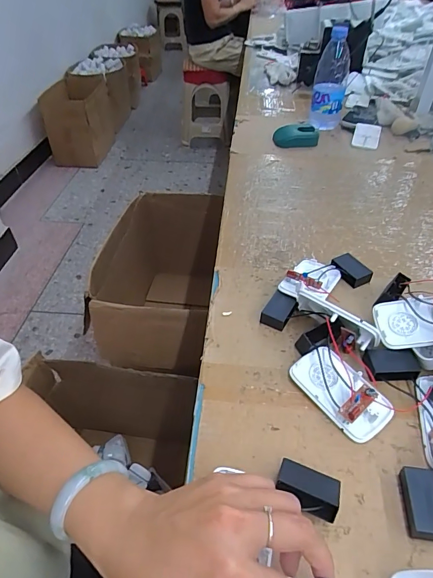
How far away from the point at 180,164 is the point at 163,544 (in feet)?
7.91

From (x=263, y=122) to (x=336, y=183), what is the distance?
314 millimetres

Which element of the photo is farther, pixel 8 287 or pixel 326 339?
pixel 8 287

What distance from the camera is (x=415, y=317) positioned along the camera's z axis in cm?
41.7

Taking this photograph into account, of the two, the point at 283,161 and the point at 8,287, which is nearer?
the point at 283,161

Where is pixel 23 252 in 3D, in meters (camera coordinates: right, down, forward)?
(-0.906, -0.172, 1.774)

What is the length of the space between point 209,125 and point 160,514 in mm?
2615

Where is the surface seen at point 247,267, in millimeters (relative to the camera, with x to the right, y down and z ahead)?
(43, -29, 521)

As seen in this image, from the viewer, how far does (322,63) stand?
873 mm

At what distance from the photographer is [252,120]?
928 mm

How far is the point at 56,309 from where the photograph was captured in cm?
148.8

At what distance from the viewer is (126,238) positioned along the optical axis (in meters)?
1.54

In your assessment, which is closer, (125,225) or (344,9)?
(125,225)

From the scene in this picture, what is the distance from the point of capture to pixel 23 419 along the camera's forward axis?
0.32m

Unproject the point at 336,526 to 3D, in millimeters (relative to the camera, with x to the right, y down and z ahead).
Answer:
(93, 185, 294)

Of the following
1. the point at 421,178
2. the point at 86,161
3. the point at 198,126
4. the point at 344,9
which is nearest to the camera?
the point at 421,178

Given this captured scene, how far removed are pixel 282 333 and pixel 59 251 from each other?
1561 millimetres

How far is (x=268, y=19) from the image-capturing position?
2364 millimetres

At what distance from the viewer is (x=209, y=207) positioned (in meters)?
1.40

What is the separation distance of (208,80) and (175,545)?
8.713ft

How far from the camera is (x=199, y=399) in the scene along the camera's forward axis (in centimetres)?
37.0

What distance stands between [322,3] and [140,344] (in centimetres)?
151.2

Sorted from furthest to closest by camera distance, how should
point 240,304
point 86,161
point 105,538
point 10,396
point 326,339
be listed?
point 86,161 > point 240,304 > point 326,339 > point 10,396 > point 105,538
